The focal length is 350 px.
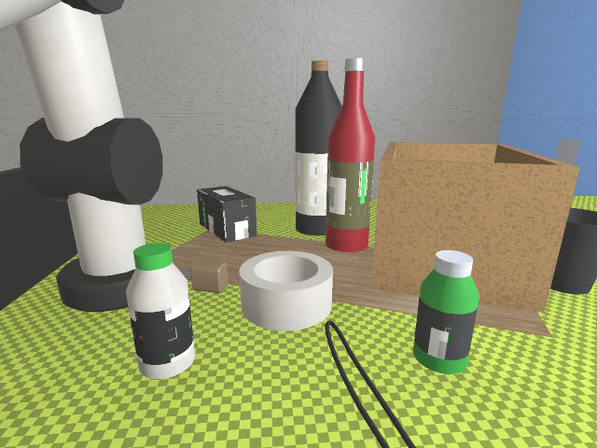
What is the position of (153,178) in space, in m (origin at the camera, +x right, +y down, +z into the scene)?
(-0.183, -0.057, 0.436)

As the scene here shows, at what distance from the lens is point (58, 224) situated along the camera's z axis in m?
0.67

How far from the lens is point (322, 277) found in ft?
1.27

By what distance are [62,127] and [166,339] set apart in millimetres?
249

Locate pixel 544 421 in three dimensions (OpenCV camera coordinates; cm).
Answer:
(18.7, 15.0, 26.3)

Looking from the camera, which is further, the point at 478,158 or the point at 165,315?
the point at 478,158

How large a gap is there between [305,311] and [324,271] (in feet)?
0.18

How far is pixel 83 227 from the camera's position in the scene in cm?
40.2

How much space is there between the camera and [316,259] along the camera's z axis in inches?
17.15

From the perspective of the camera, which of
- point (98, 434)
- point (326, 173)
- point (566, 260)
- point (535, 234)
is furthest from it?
point (326, 173)

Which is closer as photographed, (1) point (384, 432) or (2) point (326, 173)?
(1) point (384, 432)

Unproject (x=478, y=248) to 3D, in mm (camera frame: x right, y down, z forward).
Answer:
(211, 29, 406)

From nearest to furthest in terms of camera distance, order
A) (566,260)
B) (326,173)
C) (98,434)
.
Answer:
1. (98,434)
2. (566,260)
3. (326,173)

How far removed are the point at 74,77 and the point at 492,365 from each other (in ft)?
1.61

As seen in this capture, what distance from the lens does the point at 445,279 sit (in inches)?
11.66

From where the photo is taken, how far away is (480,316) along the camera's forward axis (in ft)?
1.30

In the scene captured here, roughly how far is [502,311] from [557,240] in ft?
0.33

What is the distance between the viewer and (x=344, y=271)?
513 mm

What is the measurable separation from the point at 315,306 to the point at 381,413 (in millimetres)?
129

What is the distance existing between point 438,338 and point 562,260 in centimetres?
25.8

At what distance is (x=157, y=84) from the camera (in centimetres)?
257.7

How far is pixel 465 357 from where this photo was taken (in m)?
0.31

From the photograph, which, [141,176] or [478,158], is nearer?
[141,176]
